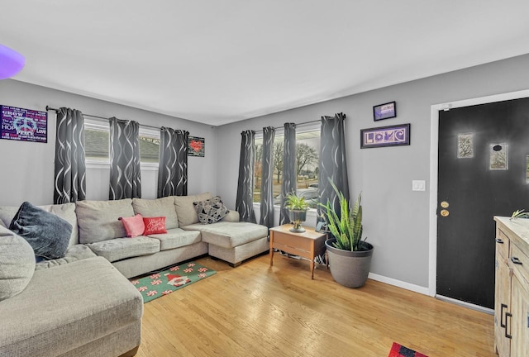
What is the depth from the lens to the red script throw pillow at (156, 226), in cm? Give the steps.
Edges: (144, 226), (165, 226)
Actual size across the view ≈ 30.6 cm
Size in pixels = 165 - 144 = 21 px
Focal length ≈ 230 px
Depth = focal length * actual size / size in pixels = 230 * 30.6 / 21 = 335.1 cm
